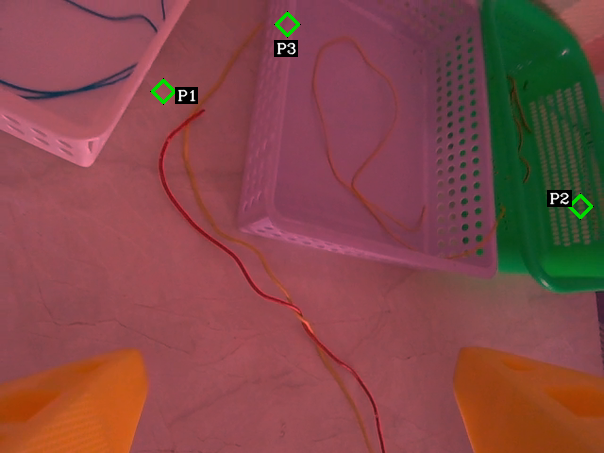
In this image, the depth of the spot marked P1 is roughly 12.2 inches.
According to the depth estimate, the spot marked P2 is 21.2 inches from the camera.
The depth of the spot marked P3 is 11.4 inches.
